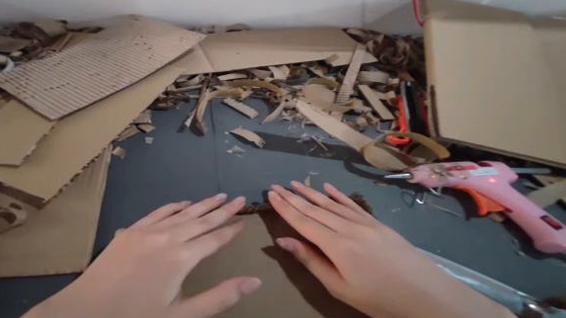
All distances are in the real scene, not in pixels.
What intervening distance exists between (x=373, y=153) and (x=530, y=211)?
137mm

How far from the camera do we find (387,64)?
50.5 cm

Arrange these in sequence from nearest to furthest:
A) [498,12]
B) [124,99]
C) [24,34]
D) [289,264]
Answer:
[289,264], [124,99], [24,34], [498,12]

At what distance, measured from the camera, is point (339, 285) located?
24.9 centimetres

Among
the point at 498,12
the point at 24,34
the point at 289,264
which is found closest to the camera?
the point at 289,264

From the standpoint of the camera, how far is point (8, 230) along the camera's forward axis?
0.232 metres

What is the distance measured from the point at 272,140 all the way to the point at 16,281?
28.1 centimetres

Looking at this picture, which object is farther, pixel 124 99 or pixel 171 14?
pixel 171 14

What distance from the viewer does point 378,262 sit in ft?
0.789

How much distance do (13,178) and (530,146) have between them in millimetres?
517

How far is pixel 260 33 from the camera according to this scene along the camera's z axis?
1.574 feet

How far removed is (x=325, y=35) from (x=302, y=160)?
1.061 ft

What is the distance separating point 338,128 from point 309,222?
13.6 cm

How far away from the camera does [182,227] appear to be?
0.242 m

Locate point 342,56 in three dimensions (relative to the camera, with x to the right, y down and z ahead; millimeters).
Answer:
(89, -206, 480)

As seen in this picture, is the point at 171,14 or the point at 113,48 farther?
the point at 171,14

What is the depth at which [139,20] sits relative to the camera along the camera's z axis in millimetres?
410

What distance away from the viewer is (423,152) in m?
0.398

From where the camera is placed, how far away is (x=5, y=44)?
354 millimetres

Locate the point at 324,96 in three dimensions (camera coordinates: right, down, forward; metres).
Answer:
(0.053, -0.109, 0.422)

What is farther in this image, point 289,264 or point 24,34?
point 24,34

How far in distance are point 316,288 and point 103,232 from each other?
18.0cm

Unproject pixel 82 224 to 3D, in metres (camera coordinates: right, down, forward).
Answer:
(-0.171, 0.077, 0.254)
